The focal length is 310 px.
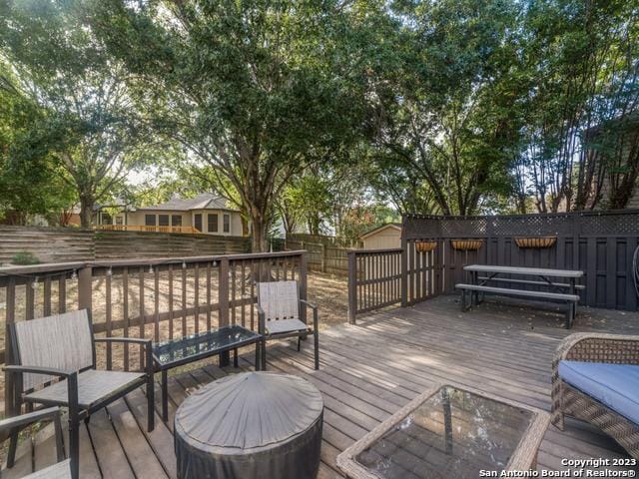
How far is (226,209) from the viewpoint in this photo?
21797 millimetres

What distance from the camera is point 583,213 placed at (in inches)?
221

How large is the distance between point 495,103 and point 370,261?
16.4ft

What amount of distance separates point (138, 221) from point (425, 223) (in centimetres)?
2286

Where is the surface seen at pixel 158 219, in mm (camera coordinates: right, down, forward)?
(-11969, -1519, 23062)

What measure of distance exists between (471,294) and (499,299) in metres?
0.92

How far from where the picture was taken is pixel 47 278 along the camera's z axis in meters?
2.49

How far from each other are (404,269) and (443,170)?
5.21 metres

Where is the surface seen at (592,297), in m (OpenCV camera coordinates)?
(4.95, 1.06, 5.63)

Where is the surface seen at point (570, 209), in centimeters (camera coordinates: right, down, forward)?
(608, -74, 752)

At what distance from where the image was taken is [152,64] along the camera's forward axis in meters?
7.09

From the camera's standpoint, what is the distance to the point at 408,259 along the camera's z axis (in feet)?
20.2

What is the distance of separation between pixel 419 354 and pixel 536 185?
6.43 m

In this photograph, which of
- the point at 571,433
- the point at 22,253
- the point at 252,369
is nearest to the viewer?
the point at 571,433

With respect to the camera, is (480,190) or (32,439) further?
(480,190)

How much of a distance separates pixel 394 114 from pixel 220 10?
15.1 ft

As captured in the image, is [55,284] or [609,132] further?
[55,284]

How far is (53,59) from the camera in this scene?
24.0 ft

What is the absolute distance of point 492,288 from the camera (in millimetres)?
5098

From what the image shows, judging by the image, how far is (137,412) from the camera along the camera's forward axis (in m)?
2.52

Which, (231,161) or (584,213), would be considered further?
(231,161)

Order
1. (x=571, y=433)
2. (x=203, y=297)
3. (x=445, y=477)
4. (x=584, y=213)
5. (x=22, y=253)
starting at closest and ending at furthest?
(x=445, y=477)
(x=571, y=433)
(x=584, y=213)
(x=203, y=297)
(x=22, y=253)

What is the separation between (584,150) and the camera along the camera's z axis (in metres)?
6.73
